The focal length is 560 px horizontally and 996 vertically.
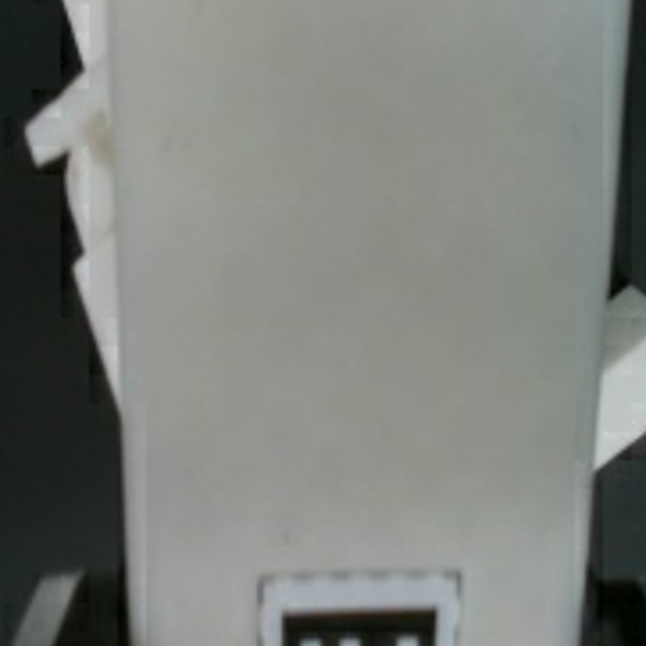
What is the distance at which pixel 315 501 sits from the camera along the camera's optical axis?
0.068 metres

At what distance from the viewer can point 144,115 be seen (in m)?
0.062

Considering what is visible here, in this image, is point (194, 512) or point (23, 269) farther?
point (23, 269)

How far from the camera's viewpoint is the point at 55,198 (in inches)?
8.80

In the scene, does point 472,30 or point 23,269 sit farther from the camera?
point 23,269

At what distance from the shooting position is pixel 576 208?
0.065m

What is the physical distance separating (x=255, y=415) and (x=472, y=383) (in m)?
0.026

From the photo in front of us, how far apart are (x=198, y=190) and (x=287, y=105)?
0.011m

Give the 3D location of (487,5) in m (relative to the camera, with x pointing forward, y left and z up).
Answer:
(0.062, -0.018, 0.020)

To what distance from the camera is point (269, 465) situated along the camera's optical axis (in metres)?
0.068

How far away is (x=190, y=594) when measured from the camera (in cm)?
7.0

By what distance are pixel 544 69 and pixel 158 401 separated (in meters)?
0.049

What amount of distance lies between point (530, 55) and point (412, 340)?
2.2 cm

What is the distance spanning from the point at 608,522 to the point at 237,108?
24.6 cm

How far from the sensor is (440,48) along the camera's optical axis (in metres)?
0.062

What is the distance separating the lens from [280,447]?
68mm

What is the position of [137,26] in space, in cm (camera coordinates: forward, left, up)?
(6.1, 2.0, 1.8)

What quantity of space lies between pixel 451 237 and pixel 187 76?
31 millimetres

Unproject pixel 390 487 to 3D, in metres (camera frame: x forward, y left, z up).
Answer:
(0.068, -0.008, -0.011)

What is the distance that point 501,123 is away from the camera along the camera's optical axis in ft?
0.208
